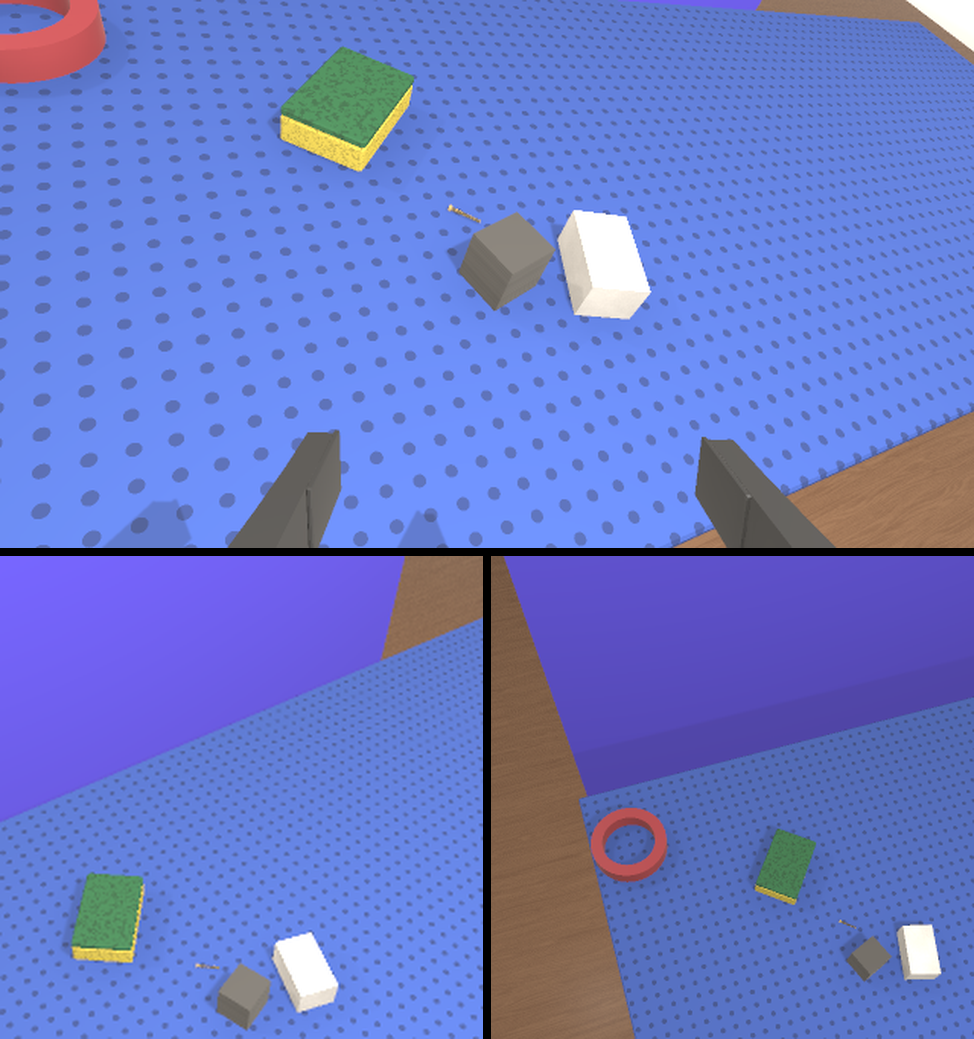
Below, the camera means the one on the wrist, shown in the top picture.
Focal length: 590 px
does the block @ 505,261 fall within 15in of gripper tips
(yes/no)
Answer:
yes
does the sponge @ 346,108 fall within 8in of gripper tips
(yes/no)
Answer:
no
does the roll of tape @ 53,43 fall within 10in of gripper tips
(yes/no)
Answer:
no
